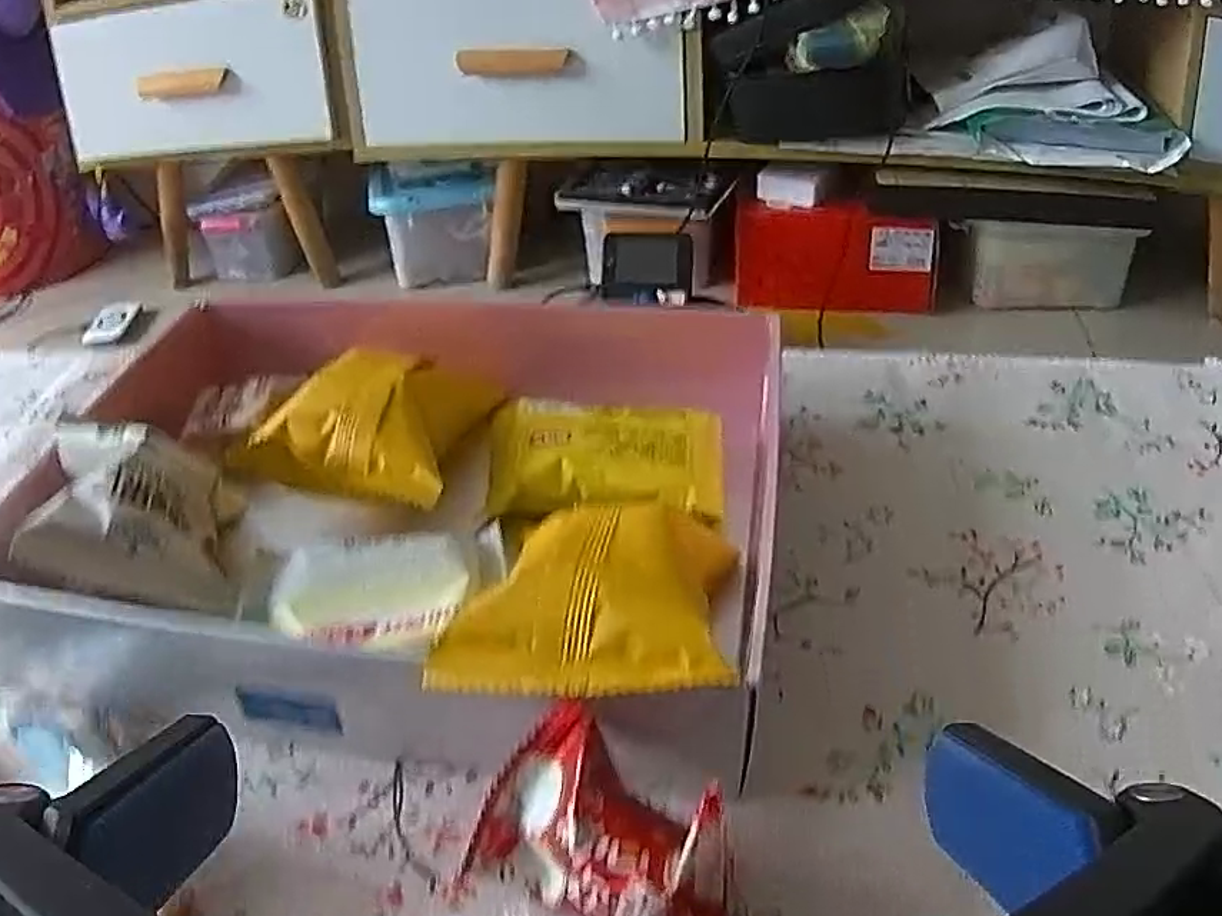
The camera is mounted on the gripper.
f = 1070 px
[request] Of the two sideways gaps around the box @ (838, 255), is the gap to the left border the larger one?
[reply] yes
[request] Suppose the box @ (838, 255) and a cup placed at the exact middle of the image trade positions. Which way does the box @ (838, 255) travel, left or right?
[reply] left
